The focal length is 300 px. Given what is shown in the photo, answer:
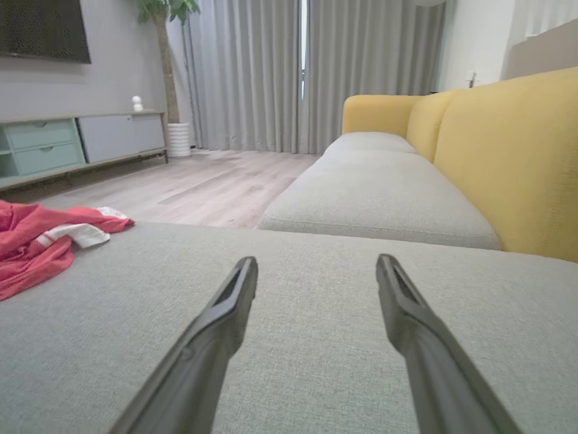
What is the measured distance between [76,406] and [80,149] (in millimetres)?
2508

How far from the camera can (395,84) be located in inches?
132.48

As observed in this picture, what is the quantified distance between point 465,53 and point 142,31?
9.964 feet

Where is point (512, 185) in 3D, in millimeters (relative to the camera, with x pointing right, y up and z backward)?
(508, 72, -638)

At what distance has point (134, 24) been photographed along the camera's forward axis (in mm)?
3096

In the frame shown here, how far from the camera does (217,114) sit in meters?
4.016

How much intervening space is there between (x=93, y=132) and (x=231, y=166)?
3.738 feet

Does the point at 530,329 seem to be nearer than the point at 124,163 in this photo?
Yes

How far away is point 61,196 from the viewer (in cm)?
209.1

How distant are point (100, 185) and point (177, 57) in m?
2.230

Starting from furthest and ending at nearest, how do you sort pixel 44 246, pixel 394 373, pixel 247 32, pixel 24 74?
pixel 247 32 > pixel 24 74 > pixel 44 246 > pixel 394 373

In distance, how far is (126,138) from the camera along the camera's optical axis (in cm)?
263.0

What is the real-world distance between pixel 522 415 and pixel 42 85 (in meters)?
3.113

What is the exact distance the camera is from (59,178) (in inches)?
97.24

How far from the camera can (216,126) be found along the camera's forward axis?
13.330 feet

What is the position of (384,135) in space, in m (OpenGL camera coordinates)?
(0.789, 0.671, -2.454)

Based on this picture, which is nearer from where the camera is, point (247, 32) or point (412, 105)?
point (412, 105)

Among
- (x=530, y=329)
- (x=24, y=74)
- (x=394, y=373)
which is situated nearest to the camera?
(x=394, y=373)

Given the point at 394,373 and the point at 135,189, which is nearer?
the point at 394,373

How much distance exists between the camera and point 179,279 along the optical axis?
0.355 meters

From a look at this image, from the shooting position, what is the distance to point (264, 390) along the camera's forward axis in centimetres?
21.6

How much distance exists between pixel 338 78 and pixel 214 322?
383.7cm

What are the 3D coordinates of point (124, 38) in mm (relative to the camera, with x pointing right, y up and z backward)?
(-1540, 1673, -2996)
